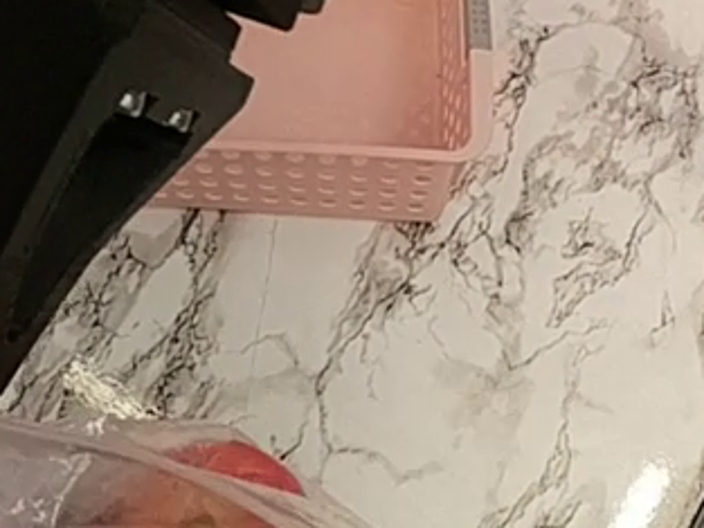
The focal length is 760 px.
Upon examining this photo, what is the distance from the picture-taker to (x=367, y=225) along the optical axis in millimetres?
408

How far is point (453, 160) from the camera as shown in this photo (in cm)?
33.0

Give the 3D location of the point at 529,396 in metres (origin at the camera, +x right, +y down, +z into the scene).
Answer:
(0.090, 0.066, 0.374)

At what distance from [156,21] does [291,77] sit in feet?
1.178

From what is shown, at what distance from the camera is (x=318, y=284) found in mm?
394

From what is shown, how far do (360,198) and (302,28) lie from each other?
0.139 m

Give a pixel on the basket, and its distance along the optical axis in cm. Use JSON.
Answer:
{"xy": [309, 167], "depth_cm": 35.3}

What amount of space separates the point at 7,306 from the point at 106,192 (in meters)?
0.030

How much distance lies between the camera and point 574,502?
1.160 ft

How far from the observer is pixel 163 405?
0.367 metres

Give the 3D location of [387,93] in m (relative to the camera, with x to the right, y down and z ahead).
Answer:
(0.022, -0.100, 0.437)

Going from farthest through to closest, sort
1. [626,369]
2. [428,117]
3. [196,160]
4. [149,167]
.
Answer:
[428,117] > [626,369] > [196,160] > [149,167]

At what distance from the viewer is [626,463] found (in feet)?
1.185

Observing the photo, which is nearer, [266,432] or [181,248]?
[266,432]

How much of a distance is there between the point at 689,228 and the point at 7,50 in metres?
0.406

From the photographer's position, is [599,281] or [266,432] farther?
[599,281]

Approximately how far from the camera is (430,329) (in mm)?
387

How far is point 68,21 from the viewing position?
0.279 ft
